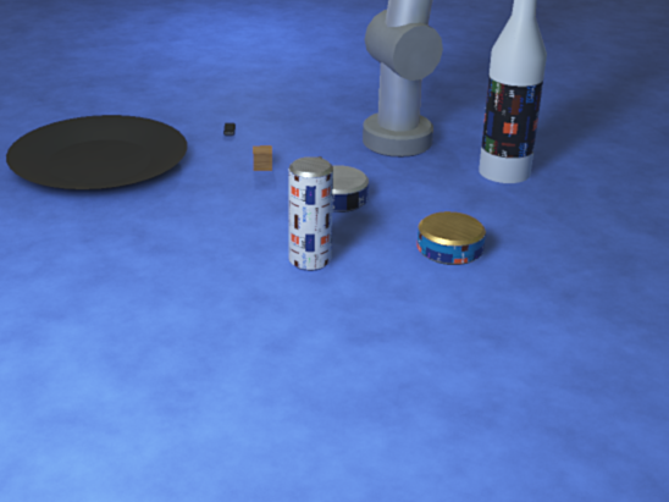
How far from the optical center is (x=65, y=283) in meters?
1.165

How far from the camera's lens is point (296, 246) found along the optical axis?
1.189 m

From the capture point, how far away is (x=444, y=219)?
1.255 meters

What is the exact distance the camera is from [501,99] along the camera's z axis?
4.499ft

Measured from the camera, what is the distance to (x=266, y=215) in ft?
4.350

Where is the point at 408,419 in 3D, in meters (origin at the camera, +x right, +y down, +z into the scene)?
(0.073, 0.166, 0.968)

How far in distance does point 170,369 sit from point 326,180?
29.0 cm

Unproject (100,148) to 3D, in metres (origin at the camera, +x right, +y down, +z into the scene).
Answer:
(-0.360, -0.158, 1.492)

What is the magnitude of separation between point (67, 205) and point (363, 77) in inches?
26.52

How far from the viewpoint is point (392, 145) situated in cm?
148.5

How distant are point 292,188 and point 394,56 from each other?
0.356 m

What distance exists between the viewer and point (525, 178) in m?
1.437

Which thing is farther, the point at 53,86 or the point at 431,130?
the point at 53,86

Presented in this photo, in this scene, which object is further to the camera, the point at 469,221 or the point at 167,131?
the point at 167,131

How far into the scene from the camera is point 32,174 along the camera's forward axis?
138.7 cm

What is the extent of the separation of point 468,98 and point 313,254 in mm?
649
